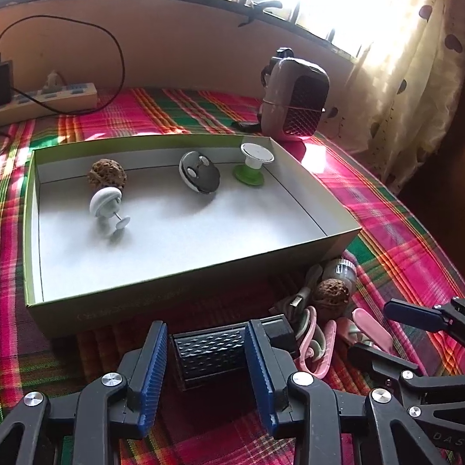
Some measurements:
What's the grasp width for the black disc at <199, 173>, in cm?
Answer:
Roughly 4.1 cm
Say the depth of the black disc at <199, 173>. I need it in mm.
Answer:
Roughly 220 mm
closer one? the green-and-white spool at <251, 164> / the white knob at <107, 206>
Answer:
The white knob
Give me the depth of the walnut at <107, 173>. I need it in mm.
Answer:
Roughly 181 mm
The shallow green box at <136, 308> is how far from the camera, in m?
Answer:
Roughly 0.133 m
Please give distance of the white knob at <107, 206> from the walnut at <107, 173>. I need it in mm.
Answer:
Roughly 29 mm
